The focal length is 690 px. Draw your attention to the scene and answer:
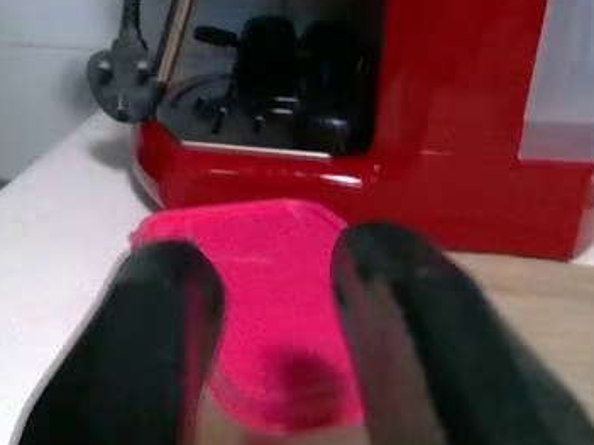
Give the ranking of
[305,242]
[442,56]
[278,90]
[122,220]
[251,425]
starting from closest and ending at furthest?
[251,425] → [305,242] → [442,56] → [122,220] → [278,90]

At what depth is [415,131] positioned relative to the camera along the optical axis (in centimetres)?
33.6

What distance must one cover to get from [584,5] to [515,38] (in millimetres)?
32

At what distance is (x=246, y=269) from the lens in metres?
0.19

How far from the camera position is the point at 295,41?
1.648 feet

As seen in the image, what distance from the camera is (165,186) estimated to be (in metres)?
0.36

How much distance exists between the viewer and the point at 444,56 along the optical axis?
1.051 ft

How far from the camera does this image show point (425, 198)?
13.72 inches

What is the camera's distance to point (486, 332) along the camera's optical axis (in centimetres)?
7.2

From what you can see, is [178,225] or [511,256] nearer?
[178,225]

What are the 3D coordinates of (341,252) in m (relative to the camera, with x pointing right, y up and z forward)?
(0.007, -0.005, 0.107)

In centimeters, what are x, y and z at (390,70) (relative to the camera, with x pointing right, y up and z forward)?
(4.4, 7.2, 32.8)

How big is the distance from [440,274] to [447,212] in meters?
0.28

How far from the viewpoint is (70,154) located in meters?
0.45

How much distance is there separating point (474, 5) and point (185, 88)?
217mm

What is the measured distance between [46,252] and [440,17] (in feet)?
0.71

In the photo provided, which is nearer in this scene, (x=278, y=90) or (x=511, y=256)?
(x=511, y=256)

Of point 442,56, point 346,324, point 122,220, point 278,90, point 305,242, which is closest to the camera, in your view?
point 346,324

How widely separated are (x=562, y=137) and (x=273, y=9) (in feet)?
0.85

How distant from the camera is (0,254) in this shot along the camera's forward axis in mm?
325

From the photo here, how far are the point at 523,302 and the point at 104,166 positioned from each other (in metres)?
0.26

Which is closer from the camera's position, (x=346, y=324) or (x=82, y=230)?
(x=346, y=324)

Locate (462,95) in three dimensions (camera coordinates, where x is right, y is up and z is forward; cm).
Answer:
(7.7, 5.9, 32.7)
